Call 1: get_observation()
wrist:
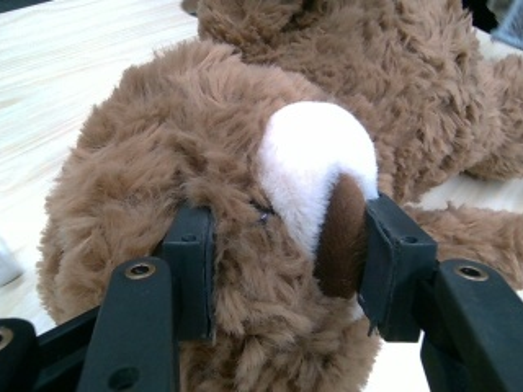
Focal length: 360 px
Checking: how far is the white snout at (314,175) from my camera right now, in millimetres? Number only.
88
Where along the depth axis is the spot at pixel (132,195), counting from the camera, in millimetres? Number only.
91
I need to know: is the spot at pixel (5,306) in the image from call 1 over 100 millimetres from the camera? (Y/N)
Y
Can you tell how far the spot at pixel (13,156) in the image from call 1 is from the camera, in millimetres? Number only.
214
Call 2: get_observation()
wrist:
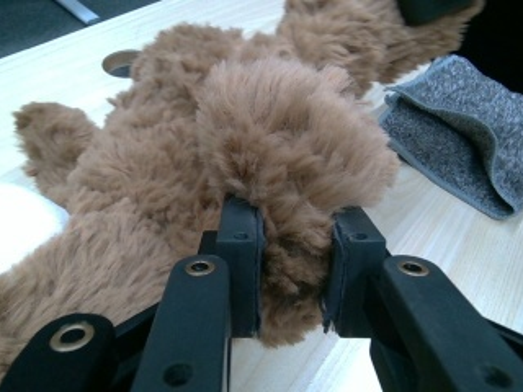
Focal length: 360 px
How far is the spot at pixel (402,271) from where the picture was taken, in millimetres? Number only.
70
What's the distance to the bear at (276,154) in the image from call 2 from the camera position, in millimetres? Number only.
94
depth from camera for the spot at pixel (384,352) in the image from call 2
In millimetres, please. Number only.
69
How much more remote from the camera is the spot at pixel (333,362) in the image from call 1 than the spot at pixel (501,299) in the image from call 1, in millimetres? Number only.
28
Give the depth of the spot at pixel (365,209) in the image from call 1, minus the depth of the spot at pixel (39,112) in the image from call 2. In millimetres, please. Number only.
-97
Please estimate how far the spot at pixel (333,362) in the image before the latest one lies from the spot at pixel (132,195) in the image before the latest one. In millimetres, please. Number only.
66
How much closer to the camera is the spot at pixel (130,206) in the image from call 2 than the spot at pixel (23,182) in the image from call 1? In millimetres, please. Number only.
94
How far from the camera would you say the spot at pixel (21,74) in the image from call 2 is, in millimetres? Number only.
316
